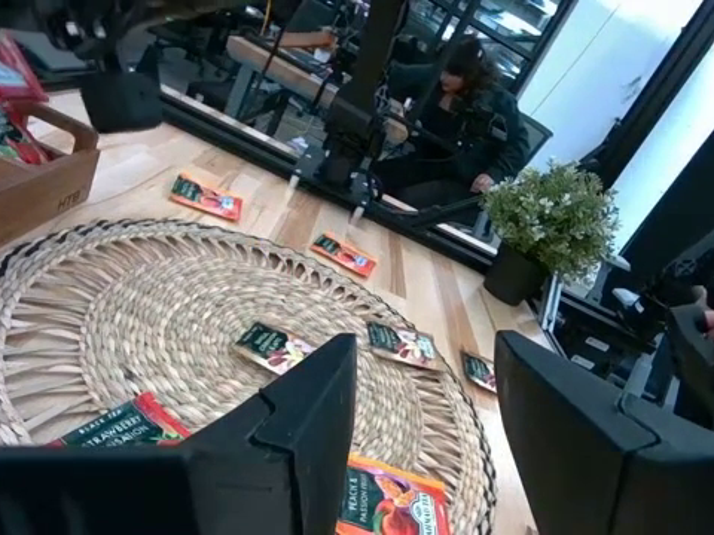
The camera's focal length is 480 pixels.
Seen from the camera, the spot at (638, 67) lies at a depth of 352.0 centimetres.
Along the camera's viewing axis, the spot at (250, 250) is 48.7 centimetres out.
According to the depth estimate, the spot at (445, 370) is 45.8 centimetres from the camera.
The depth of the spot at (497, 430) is 42.2 centimetres.
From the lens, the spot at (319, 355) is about 9.2 centimetres away.
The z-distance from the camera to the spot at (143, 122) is 35.1 centimetres.
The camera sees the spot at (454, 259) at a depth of 75.8 centimetres.
